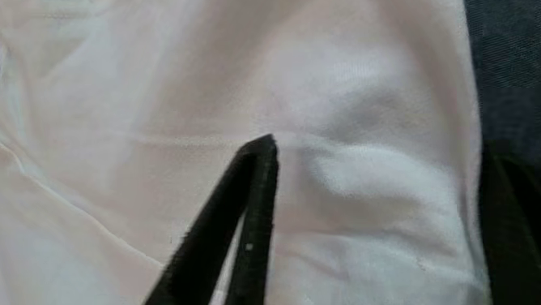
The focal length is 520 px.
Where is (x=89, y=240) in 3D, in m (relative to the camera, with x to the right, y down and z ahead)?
(-0.069, 0.034, 0.208)

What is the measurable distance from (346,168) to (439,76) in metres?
0.029

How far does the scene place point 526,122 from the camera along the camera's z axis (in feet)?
0.362

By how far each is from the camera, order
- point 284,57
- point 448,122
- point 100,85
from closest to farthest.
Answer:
point 448,122
point 284,57
point 100,85

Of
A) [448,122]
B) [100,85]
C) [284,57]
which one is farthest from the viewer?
[100,85]

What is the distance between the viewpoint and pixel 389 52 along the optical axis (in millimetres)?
115

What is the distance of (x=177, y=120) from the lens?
0.513ft

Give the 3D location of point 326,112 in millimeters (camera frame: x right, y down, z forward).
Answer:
(13, -9, 121)

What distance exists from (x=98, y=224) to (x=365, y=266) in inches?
4.88

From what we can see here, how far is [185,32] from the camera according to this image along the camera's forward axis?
16.7 cm

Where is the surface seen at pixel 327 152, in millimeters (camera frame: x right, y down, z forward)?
(14, 0, 121)

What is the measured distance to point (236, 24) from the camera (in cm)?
16.1

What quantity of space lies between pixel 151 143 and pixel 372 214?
0.078 m

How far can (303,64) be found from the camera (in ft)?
0.443

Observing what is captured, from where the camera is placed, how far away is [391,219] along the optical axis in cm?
11.0

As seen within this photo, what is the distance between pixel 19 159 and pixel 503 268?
0.217 metres

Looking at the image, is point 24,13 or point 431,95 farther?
point 24,13

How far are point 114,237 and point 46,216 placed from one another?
0.047m

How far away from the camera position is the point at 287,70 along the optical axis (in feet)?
0.468

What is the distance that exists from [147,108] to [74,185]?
0.067 metres

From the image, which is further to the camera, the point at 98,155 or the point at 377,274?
the point at 98,155

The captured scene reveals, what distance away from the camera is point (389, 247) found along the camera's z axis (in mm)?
111
